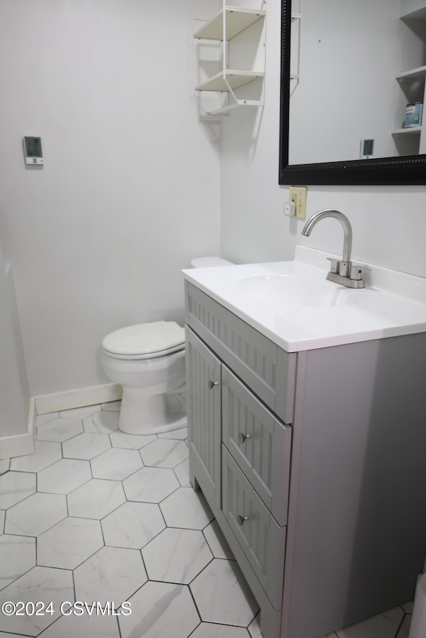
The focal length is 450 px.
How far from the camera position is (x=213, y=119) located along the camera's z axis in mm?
2334

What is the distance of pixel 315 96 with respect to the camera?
153cm

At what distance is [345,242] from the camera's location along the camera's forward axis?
1.32m

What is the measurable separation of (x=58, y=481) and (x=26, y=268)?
1015mm

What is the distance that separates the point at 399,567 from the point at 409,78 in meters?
1.29

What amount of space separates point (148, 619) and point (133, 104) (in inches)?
82.9

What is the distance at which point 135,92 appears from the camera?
218 centimetres

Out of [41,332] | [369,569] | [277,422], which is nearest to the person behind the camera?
[277,422]

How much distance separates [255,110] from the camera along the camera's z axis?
77.0 inches

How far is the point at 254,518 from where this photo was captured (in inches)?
47.0

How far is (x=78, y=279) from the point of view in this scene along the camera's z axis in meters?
2.31

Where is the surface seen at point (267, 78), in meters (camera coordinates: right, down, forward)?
(0.22, -0.96, 1.81)

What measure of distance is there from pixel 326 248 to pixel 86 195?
1.26 metres

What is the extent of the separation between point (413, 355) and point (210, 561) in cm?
95

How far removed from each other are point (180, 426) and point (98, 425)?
0.42m

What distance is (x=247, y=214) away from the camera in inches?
84.9

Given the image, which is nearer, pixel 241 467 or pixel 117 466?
pixel 241 467

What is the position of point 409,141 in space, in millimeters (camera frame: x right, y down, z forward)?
(498, -451, 1148)

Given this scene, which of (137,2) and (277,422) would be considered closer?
(277,422)

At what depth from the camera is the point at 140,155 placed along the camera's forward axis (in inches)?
89.1

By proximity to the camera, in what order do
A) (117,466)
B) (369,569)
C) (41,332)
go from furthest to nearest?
(41,332) → (117,466) → (369,569)

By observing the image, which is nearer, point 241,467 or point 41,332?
point 241,467

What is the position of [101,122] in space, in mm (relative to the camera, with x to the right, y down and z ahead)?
(-530, -935, 2156)
